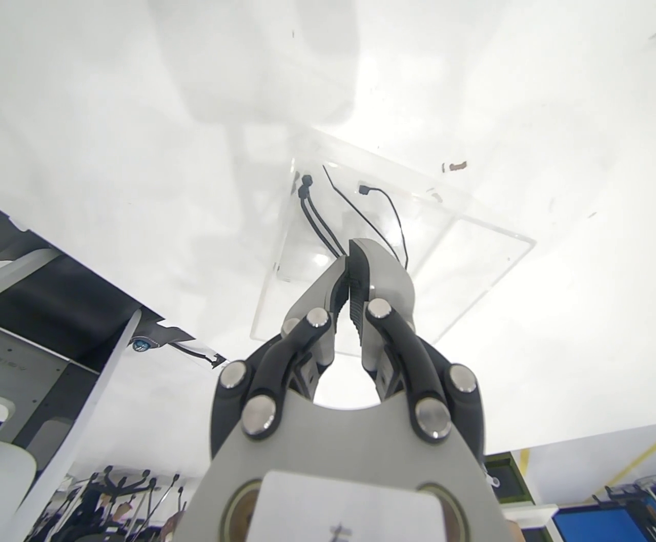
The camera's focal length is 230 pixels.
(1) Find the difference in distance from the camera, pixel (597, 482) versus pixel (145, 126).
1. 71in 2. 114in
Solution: 2
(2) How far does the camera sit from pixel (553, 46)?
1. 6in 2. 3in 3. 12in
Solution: 2
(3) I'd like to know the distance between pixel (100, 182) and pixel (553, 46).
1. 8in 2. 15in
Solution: 1
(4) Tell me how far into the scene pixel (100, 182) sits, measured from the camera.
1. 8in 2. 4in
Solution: 2
